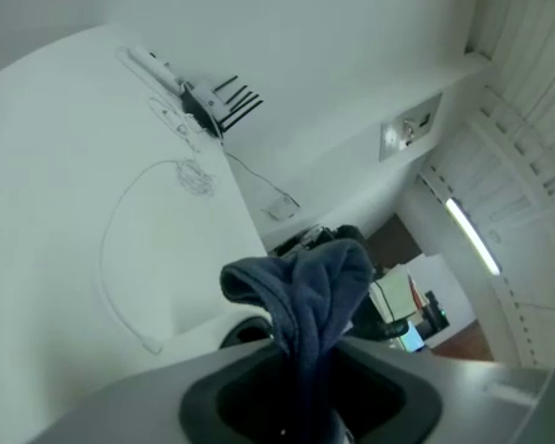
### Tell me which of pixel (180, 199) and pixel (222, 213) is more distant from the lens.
pixel (222, 213)

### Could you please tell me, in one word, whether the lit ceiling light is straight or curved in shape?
Straight

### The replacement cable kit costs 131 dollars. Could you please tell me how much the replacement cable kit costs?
131 dollars

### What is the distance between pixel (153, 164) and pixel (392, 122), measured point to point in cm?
135.6

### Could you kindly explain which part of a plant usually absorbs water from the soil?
A plant's roots usually absorb water from the soil.

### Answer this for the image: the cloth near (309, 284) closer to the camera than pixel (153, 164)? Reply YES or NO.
YES

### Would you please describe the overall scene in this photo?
The photo shows a tilted indoor view with a large white tabletop holding a device with several black antennas and some thin cables. In the foreground, a gripper holds a dark blue cloth. In the background there are white walls, a bright ceiling light and a cluttered area with a lit screen.

